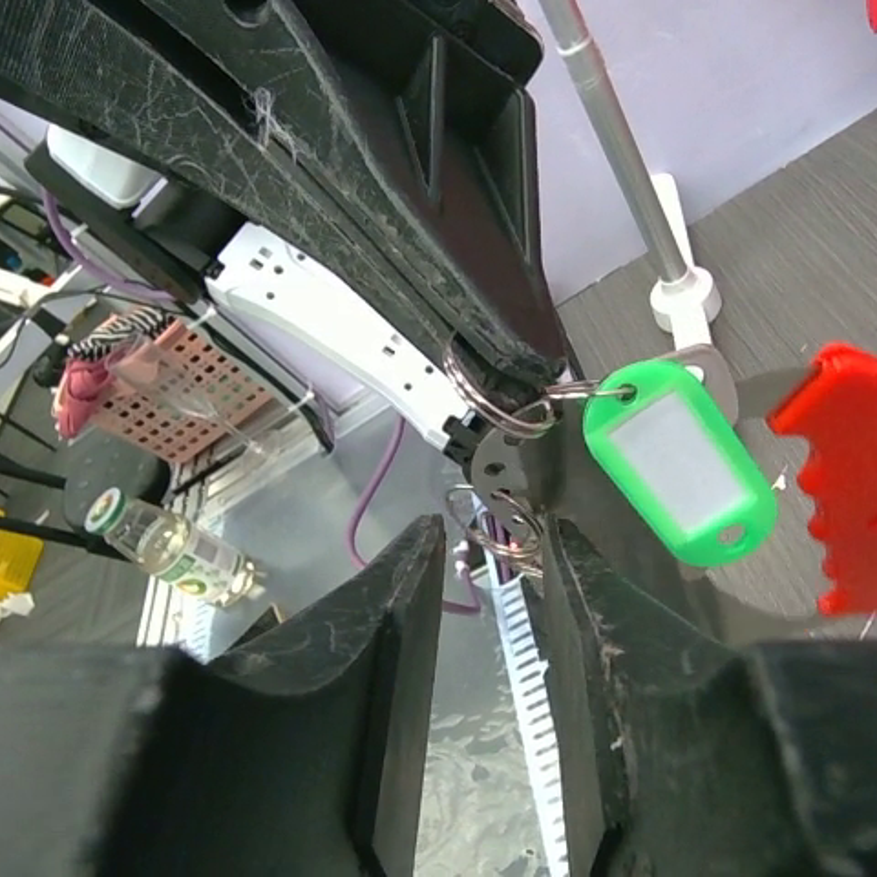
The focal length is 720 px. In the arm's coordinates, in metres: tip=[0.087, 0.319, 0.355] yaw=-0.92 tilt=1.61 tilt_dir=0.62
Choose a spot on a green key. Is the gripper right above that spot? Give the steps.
Green key: pixel (660, 439)
Going straight down, the gripper lands at: (831, 867)
Offset right in the image ≈ 0.043 m (measured parallel to the ground, though from here the point appears left of the landing spot)
Offset up in the image ≈ -0.006 m (measured parallel to the ground, though from here the point appears above the landing spot)
Image right, in the arm's axes = (cos(yaw), sin(yaw)) = (cos(-0.92), sin(-0.92)) = (0.606, -0.796)
Image up, in the arm's axes = (-sin(yaw), cos(yaw)) = (0.796, 0.606)
Move = offset right · image right + offset up · image up = 0.043 · (0.606, -0.796) + (-0.006) · (0.796, 0.606) = (0.021, -0.038) m
Goal = tip + move = (0.087, 0.319) + (0.021, -0.038) = (0.108, 0.281) m
Length of the move = √(0.021² + (-0.038)²) = 0.043 m
Lined up (within 0.02 m)? 0.043 ≥ 0.02, so no
